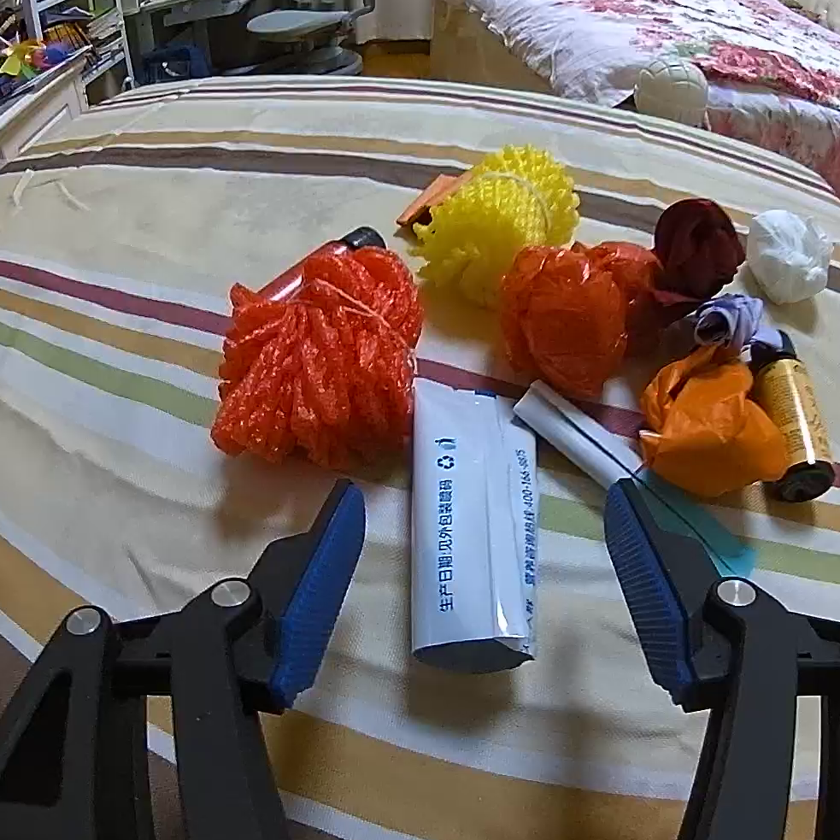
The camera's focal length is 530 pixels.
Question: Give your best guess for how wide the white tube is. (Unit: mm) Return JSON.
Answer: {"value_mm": 34}

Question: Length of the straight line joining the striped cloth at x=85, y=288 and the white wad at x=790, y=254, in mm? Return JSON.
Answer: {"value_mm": 358}

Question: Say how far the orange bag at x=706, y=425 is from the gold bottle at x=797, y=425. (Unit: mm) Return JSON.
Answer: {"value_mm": 55}

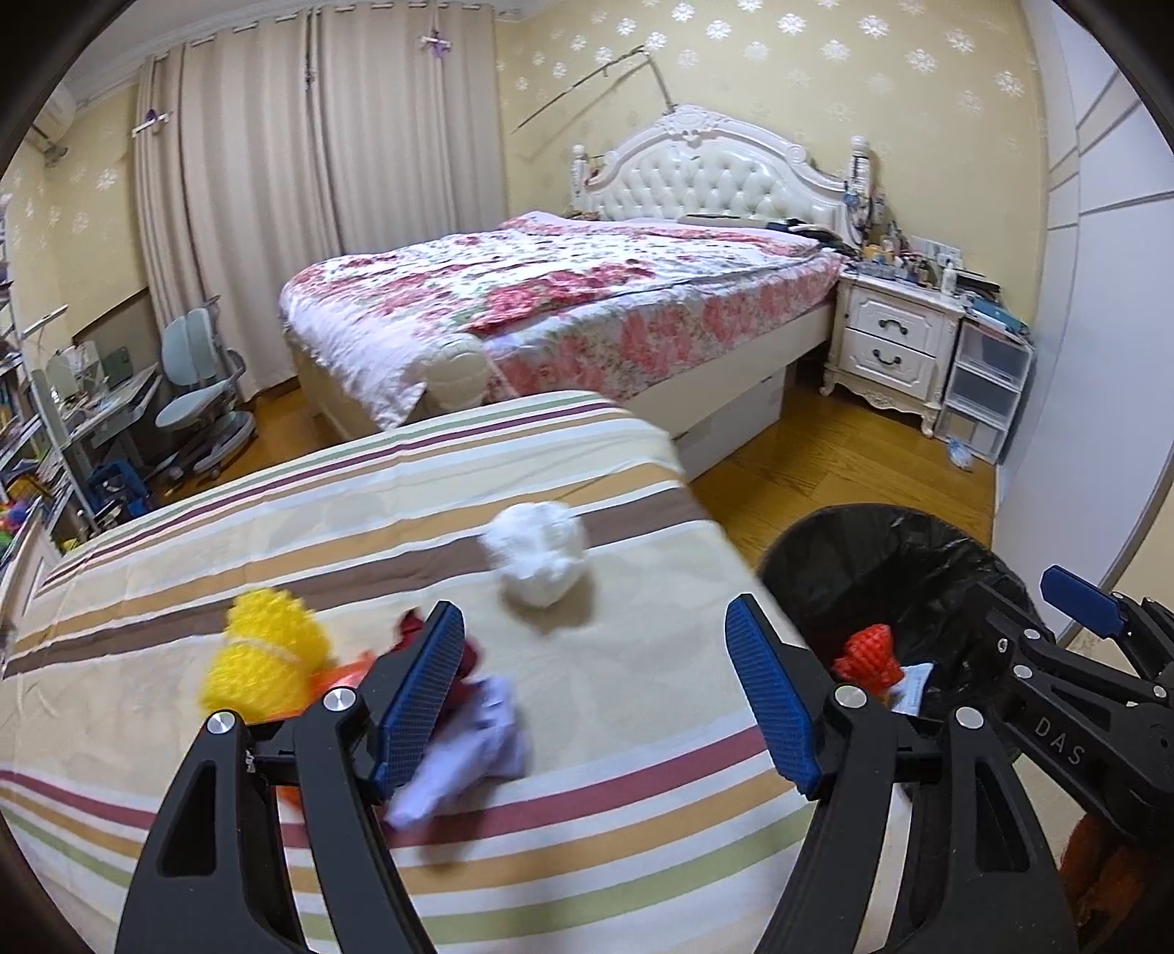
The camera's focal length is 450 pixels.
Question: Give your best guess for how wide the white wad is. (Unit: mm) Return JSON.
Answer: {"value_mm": 46}

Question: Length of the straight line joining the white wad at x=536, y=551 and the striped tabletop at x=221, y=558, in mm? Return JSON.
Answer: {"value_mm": 256}

